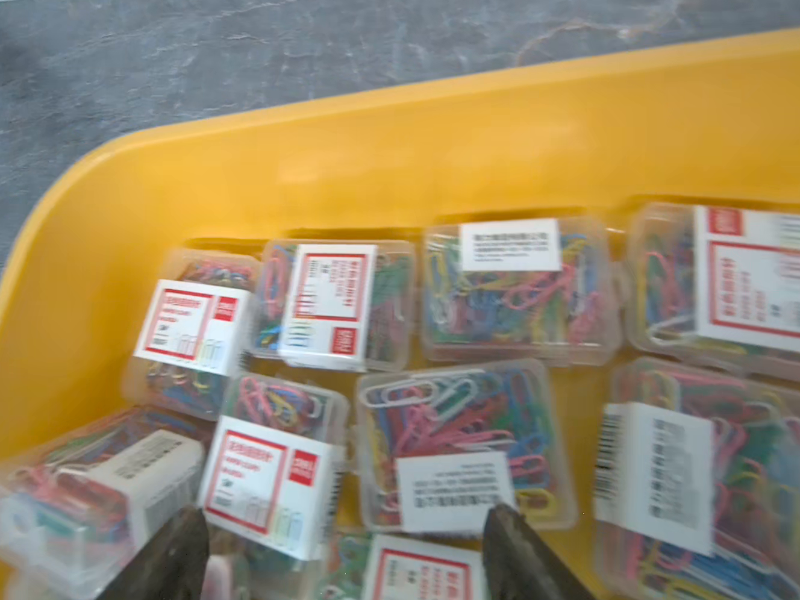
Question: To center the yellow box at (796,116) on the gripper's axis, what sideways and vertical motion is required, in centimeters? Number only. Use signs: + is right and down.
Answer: [+13.5, -7.8]

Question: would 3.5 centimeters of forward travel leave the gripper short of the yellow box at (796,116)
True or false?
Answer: True

